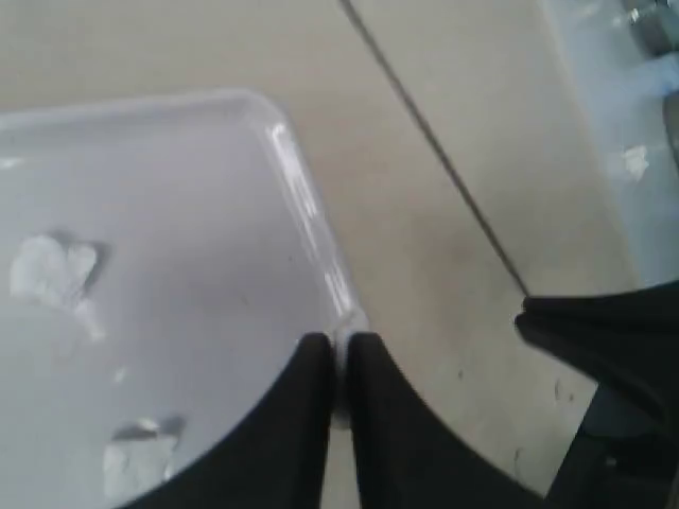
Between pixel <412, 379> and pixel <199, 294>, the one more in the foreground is pixel <199, 294>.
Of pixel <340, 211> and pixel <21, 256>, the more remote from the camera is pixel <340, 211>.
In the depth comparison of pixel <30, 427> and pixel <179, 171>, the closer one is pixel <30, 427>.
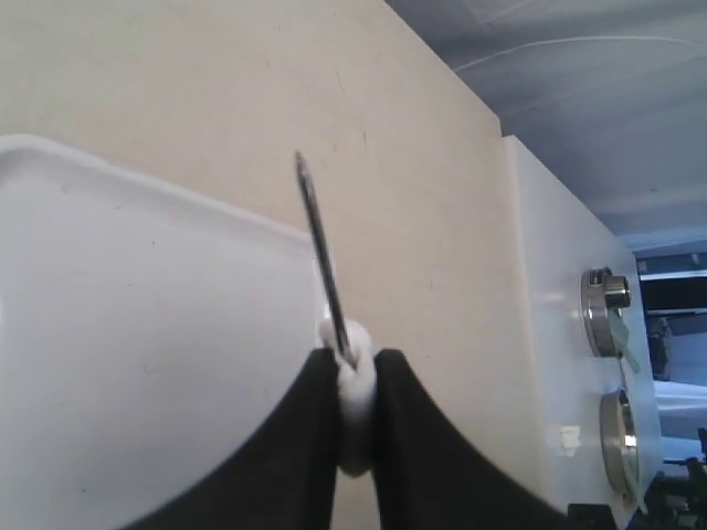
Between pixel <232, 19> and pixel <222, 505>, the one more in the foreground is pixel <222, 505>.
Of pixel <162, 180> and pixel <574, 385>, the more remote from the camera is pixel <574, 385>.
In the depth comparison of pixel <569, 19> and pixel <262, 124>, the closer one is pixel <262, 124>.
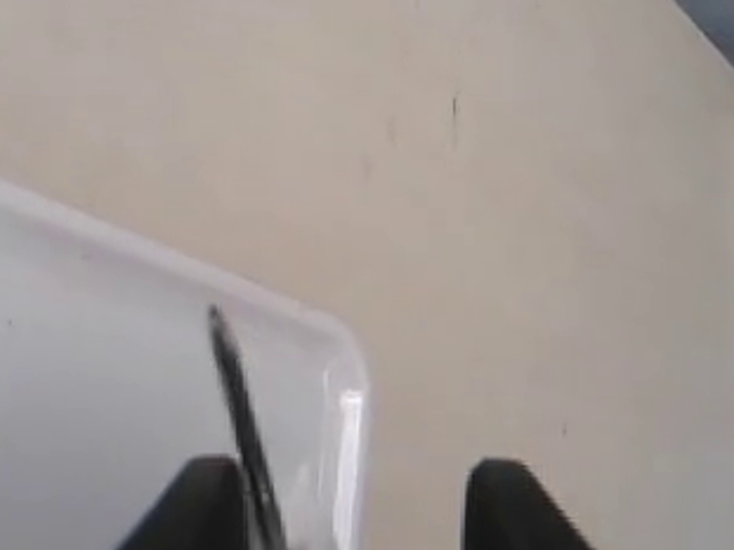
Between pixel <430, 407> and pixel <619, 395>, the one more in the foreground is pixel <430, 407>.
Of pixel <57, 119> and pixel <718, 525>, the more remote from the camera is pixel <718, 525>.
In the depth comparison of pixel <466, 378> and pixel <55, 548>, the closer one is pixel <55, 548>.
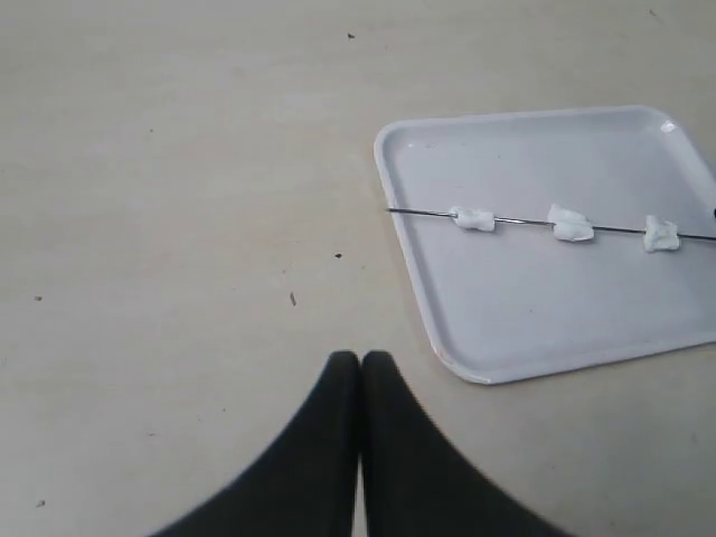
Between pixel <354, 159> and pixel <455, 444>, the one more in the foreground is pixel <455, 444>.
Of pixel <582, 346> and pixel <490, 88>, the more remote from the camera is pixel <490, 88>.
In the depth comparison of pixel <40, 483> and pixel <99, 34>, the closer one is pixel <40, 483>.
